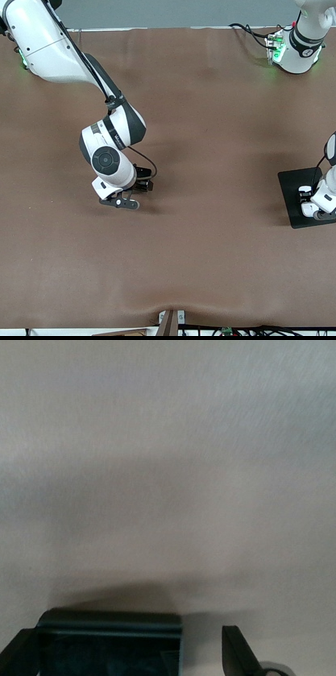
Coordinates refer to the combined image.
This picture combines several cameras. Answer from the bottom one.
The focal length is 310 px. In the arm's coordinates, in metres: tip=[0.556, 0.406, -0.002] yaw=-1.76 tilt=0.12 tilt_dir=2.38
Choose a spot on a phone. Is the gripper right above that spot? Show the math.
Phone: pixel (110, 662)
Going straight down, the gripper lands at: (130, 632)
Error right in the image ≈ -0.008 m
Error up in the image ≈ -0.005 m
Image right, in the arm's axes = (cos(yaw), sin(yaw)) = (cos(-1.76), sin(-1.76)) = (-0.188, -0.982)
Image up, in the arm's axes = (-sin(yaw), cos(yaw)) = (0.982, -0.188)
Move = error right × image right + error up × image up = -0.008 × (-0.188, -0.982) + (-0.005) × (0.982, -0.188) = (-0.003, 0.009) m
Goal = tip + move = (0.556, 0.406) + (-0.003, 0.009) = (0.553, 0.415) m
Length of the move = √((-0.003)² + 0.009²) = 0.009 m
Lined up (within 0.02 m)? 0.009 < 0.02, so yes
